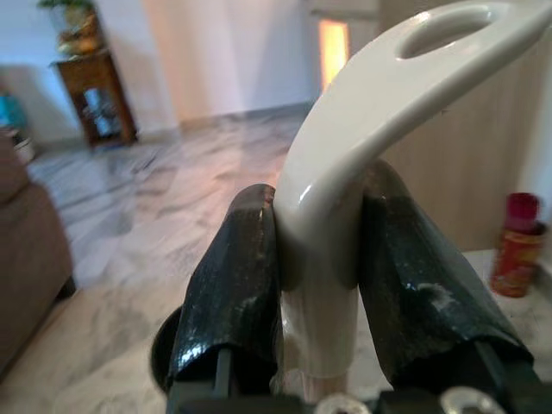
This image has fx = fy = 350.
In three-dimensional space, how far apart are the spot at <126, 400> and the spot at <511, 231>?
1.118 m
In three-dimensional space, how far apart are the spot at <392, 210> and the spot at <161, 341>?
0.799 m
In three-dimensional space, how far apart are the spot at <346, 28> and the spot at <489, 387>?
1.270 m
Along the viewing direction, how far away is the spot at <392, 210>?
0.067 m
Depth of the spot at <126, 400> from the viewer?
0.914 m
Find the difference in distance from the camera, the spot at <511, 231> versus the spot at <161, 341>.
0.181 m
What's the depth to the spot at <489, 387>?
0.073 m
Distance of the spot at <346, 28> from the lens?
1.164 m
